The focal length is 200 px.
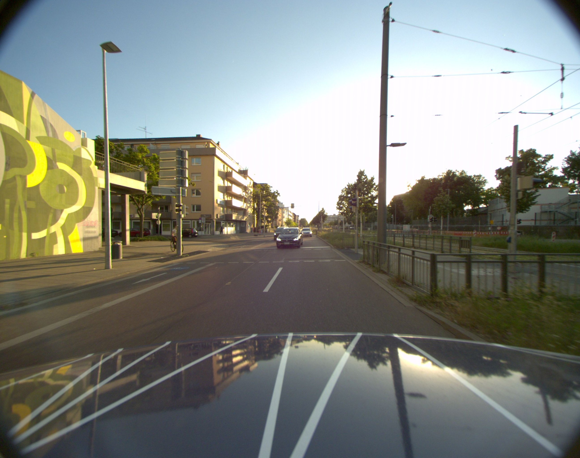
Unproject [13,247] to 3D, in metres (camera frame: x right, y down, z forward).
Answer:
(-12.55, 0.74, 9.21)

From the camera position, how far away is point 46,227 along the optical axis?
408 inches

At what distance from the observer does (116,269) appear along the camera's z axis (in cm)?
854

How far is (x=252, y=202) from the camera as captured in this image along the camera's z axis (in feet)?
177

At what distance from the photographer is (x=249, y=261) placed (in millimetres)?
10453

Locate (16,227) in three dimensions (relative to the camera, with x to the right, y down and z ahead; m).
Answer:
(-12.51, -0.17, 9.27)

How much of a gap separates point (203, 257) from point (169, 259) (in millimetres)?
1832

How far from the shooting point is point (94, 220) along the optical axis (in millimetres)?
12655

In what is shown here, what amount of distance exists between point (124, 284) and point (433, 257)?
12899mm

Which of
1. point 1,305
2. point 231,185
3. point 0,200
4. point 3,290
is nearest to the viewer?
point 1,305

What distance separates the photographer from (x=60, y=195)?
431 inches

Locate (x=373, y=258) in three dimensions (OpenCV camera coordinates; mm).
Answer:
(2958, 987, 7301)

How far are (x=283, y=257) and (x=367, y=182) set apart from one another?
10.1 m

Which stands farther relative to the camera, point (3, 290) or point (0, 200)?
point (0, 200)

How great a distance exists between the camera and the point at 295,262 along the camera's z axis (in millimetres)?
9683

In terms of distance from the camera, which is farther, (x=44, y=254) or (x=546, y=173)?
(x=546, y=173)

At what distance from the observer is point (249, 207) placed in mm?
50567

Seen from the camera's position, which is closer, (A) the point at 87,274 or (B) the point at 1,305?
(B) the point at 1,305

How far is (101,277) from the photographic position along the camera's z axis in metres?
7.21

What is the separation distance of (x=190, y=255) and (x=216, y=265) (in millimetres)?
4504

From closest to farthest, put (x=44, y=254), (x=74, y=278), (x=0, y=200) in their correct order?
(x=74, y=278) < (x=0, y=200) < (x=44, y=254)

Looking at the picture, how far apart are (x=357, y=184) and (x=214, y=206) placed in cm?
2634

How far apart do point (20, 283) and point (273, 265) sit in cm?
805
